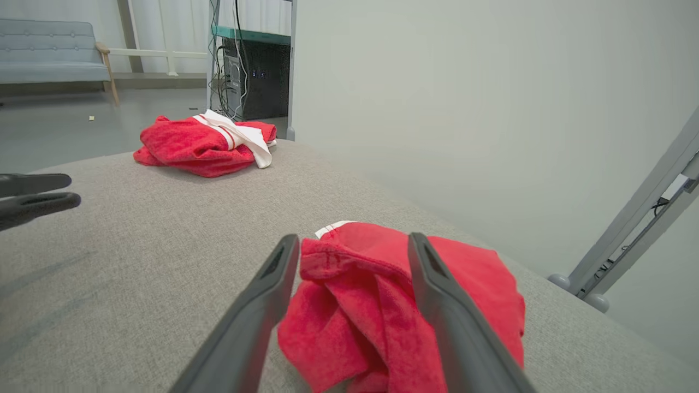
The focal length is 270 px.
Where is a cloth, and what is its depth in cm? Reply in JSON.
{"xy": [205, 145], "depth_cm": 33.7}
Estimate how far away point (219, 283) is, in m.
0.22
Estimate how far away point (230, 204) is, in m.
0.32
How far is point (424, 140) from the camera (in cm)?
63.1
